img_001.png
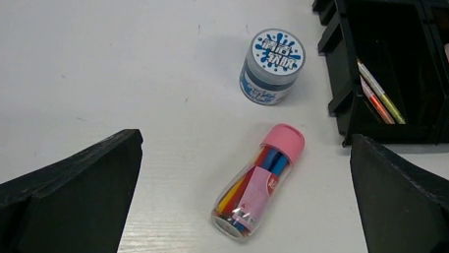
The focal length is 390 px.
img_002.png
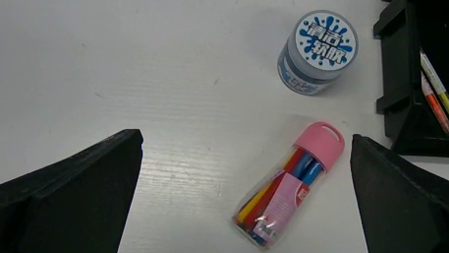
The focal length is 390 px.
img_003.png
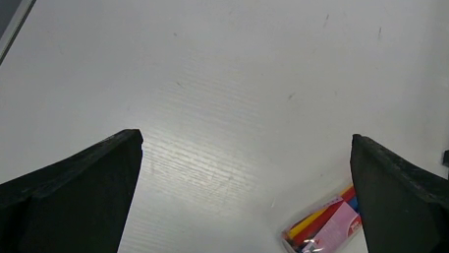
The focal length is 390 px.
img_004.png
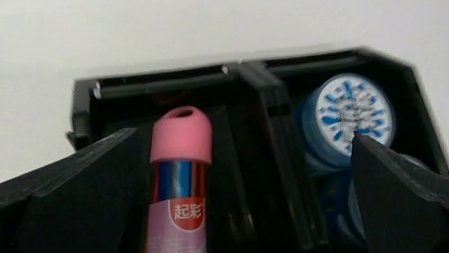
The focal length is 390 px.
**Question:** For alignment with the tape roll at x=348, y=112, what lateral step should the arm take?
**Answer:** Right: 0.068 metres.

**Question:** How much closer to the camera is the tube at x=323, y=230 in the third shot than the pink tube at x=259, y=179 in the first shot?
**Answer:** 0.051 metres.

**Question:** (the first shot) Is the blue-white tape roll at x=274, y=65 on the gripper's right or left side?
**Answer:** Right.

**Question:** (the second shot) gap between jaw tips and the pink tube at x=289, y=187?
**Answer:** About 0.205 metres.

